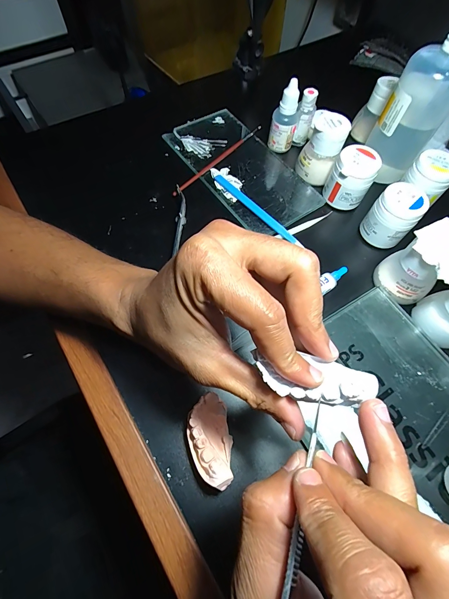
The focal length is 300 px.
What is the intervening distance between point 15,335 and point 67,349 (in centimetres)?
104.9

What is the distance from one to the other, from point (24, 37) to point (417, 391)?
112.8 centimetres

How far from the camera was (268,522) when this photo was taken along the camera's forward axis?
0.12 m

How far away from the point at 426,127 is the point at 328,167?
0.321 feet

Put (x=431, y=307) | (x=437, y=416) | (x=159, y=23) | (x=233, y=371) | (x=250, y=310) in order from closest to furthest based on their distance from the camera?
(x=250, y=310) < (x=233, y=371) < (x=437, y=416) < (x=431, y=307) < (x=159, y=23)

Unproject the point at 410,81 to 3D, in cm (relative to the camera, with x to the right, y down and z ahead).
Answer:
(17.7, -20.6, 28.3)

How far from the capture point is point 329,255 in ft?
1.15

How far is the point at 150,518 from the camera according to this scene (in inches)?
8.12

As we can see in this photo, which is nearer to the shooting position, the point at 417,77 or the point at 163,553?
the point at 163,553

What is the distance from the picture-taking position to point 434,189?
313 mm

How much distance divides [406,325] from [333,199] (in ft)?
0.51

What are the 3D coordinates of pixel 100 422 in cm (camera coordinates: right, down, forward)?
(-9.6, 9.5, 23.1)

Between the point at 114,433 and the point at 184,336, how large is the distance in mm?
122

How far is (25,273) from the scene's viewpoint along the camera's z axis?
21.5 centimetres

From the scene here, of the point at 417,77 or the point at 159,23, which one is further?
the point at 159,23

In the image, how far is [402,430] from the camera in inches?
9.41

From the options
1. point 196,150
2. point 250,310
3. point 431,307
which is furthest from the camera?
point 196,150

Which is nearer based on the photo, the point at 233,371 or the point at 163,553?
the point at 233,371

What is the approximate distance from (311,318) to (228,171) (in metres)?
0.27

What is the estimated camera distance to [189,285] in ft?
0.47

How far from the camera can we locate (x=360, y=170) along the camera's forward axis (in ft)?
1.00

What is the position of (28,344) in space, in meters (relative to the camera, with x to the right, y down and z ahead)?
(-0.721, 0.164, 1.101)

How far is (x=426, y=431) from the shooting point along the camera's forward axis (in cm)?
23.5
